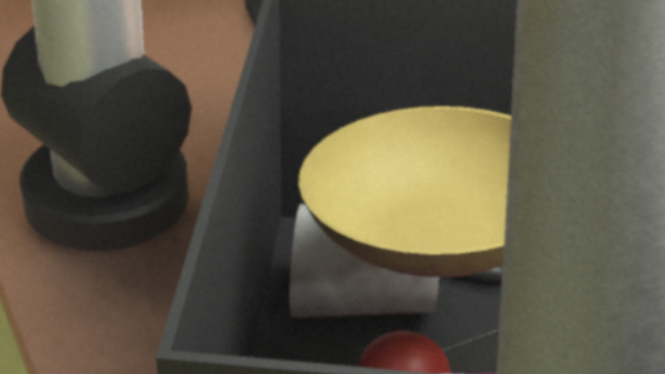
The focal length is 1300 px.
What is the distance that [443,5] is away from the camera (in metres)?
0.928

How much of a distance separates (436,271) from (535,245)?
421 millimetres

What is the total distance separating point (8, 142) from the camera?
3.737ft

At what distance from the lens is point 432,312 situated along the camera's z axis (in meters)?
0.964

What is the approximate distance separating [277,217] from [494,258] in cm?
31.4

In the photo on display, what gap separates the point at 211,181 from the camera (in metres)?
0.725

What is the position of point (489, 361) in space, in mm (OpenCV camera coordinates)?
(109, 122, 912)

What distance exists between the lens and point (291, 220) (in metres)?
1.051

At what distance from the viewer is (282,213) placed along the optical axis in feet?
3.454

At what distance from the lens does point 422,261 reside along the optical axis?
0.738 m

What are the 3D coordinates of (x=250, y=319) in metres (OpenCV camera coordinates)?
(-0.057, 0.093, 0.907)

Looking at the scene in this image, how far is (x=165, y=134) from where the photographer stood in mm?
1002

